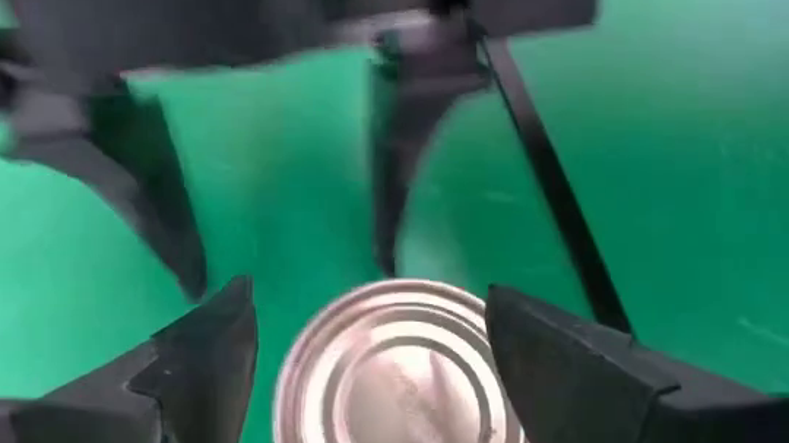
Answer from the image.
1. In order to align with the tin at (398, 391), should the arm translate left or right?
Right
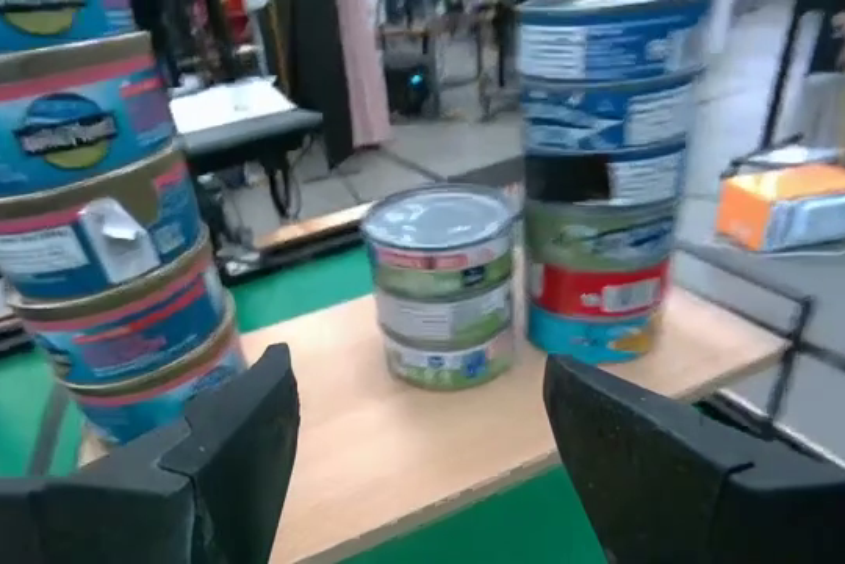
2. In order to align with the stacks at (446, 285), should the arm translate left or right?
Right
